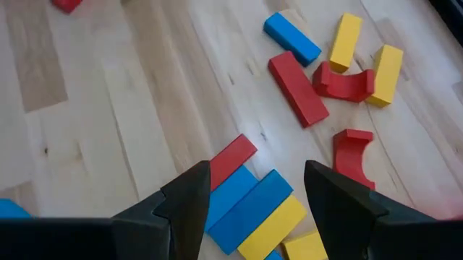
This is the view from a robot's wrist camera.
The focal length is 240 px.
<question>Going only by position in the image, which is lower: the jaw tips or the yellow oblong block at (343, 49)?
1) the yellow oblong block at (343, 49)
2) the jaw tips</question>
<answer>2</answer>
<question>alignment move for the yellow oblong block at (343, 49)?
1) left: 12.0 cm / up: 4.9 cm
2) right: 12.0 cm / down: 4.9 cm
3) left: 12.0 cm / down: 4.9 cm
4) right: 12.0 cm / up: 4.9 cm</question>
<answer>4</answer>
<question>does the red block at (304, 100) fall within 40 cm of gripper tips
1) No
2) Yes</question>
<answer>2</answer>
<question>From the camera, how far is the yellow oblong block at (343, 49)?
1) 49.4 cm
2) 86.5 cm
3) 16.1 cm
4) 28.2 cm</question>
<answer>4</answer>
